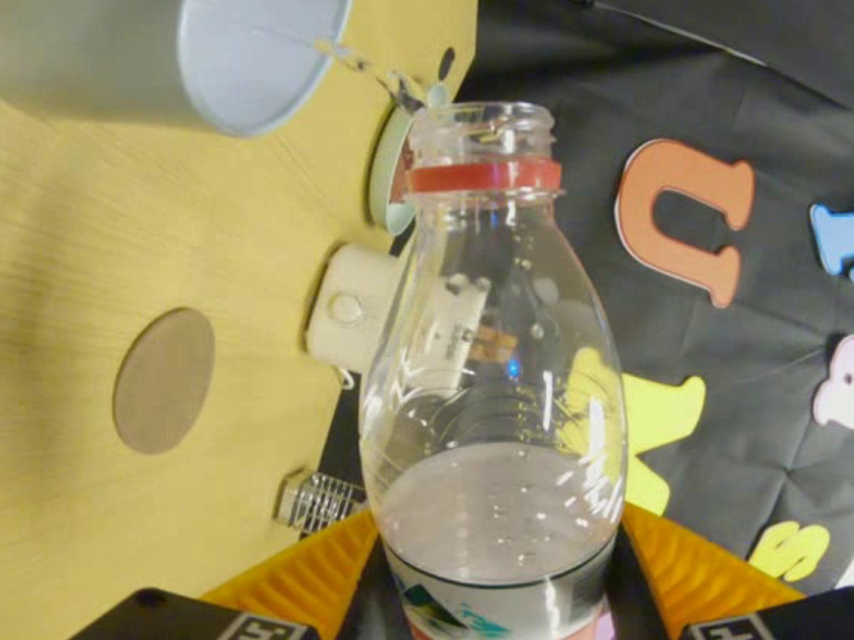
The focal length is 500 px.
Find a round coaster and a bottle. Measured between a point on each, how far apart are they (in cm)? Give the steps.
Round coaster: at (165, 380), depth ≈ 26.8 cm
Bottle: at (493, 406), depth ≈ 9.1 cm
Offset in the image plane ≈ 21.6 cm
Depth offset = 26.8 − 9.1 = 17.7 cm
Distance = √(offset in the image plane² + depth offset²) = √(21.6² + 17.7²) = 27.9 cm
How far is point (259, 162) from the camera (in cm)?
32.3
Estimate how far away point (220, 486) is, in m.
0.371
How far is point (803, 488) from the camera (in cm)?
97.2
